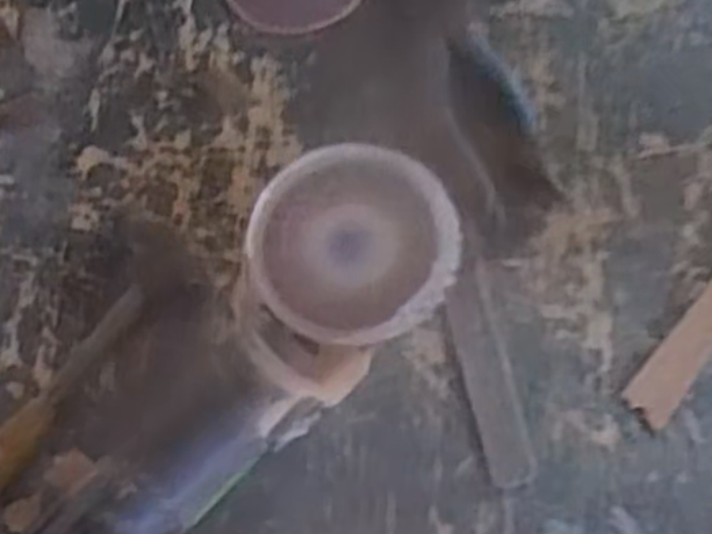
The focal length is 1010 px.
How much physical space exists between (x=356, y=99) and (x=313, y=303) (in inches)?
7.05

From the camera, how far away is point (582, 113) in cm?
59.6

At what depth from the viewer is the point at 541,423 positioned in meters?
0.541

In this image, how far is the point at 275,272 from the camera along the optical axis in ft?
1.538

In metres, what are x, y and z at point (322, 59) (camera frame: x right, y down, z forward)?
(-0.020, -0.127, 0.615)

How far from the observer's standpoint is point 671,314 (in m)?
0.556

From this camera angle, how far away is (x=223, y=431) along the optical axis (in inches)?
19.18

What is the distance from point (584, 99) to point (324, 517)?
28.1 centimetres

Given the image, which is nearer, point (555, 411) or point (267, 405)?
point (267, 405)

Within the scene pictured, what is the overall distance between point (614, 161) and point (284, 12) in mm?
220

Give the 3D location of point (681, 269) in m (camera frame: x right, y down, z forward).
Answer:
(0.178, 0.001, 0.564)

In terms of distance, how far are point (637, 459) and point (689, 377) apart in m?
0.053

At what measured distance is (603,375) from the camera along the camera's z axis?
54.7 cm

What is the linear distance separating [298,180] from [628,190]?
208mm

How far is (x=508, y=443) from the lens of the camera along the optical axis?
538mm

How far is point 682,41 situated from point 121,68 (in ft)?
1.117

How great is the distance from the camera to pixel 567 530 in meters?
0.523

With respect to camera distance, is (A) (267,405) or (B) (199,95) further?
(B) (199,95)

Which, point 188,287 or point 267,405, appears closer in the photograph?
point 267,405

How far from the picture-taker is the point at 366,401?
21.59 inches

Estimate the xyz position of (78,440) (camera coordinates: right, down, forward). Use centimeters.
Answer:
(-14.9, 9.3, 54.1)

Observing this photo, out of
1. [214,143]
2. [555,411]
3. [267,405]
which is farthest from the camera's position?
[214,143]

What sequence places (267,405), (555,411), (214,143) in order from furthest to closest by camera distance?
(214,143) → (555,411) → (267,405)
